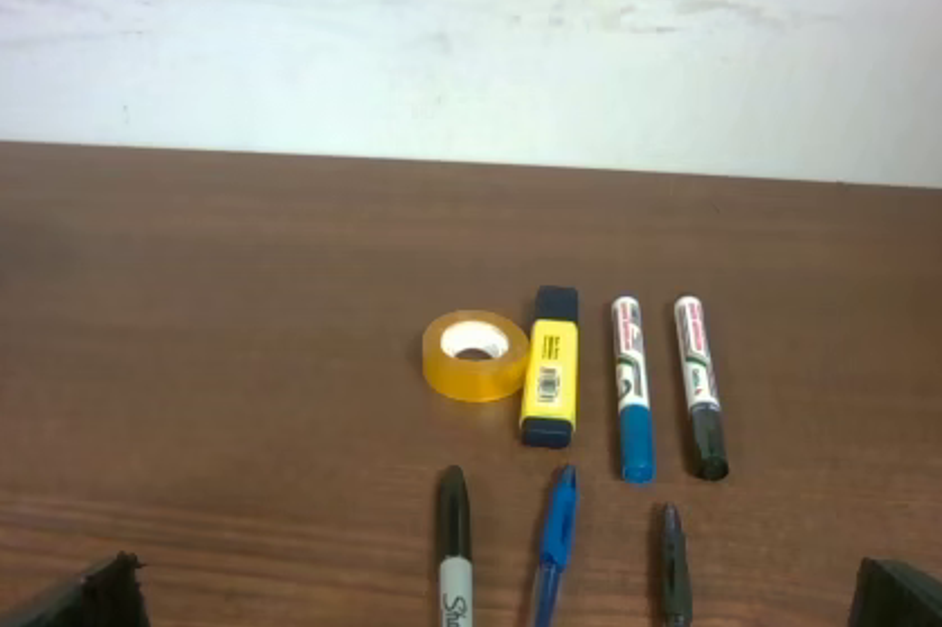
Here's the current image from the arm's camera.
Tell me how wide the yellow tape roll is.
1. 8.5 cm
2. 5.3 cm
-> 2. 5.3 cm
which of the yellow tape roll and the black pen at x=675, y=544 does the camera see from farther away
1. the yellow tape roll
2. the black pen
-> 1. the yellow tape roll
